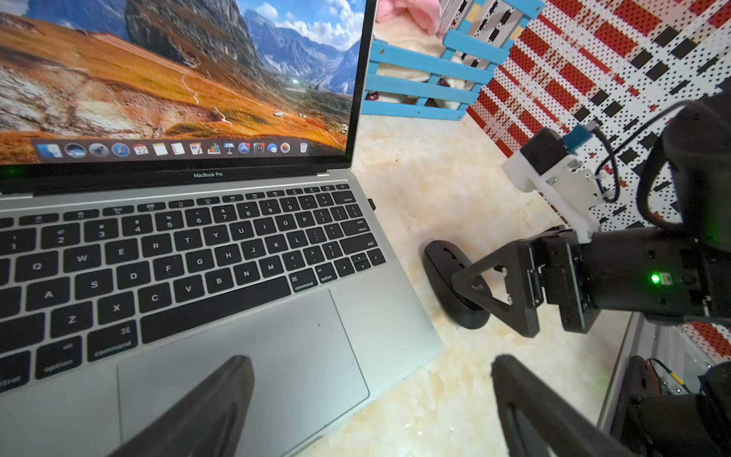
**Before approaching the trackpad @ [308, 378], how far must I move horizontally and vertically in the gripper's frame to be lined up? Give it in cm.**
Left by 4.3 cm, then down by 8.7 cm

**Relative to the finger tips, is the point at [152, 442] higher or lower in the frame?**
Lower

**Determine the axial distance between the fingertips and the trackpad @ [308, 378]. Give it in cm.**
5.6 cm

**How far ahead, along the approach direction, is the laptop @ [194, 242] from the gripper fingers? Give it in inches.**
4.3 in

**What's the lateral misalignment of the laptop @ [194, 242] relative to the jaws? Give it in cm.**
Left by 13.6 cm

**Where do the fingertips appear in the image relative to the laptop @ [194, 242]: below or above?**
Below

